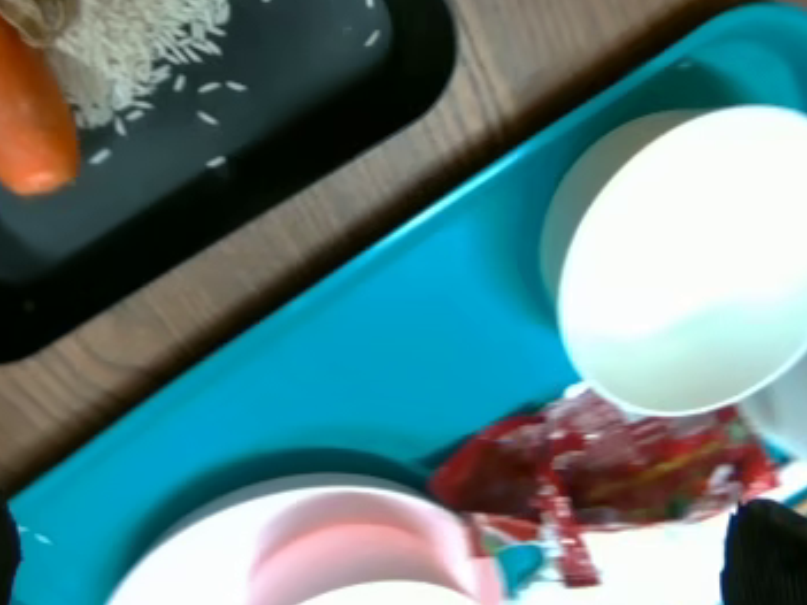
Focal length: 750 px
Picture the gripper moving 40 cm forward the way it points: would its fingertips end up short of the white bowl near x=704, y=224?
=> No
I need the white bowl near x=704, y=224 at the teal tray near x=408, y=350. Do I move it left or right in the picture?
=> Left
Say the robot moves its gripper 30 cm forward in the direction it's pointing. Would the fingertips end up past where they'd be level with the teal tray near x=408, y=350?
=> Yes
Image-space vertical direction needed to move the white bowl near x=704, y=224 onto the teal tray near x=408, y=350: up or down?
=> Down
